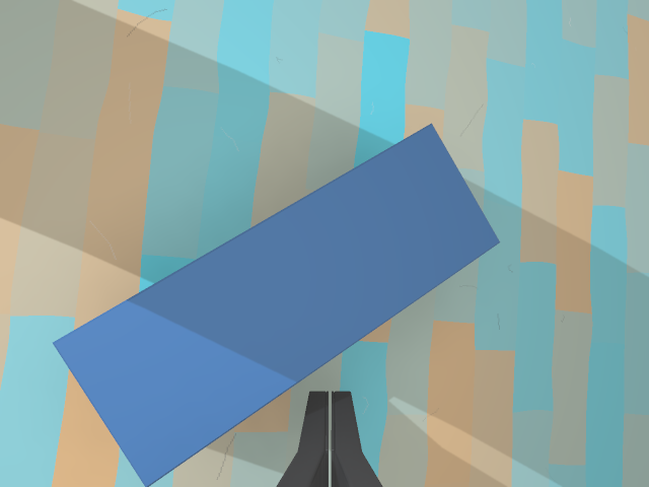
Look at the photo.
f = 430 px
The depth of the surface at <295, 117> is 16.6 centimeters.
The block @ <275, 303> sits 12.0 centimeters from the camera.
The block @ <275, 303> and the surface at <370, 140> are 8.4 centimeters apart.
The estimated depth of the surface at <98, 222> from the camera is 14.7 centimeters.
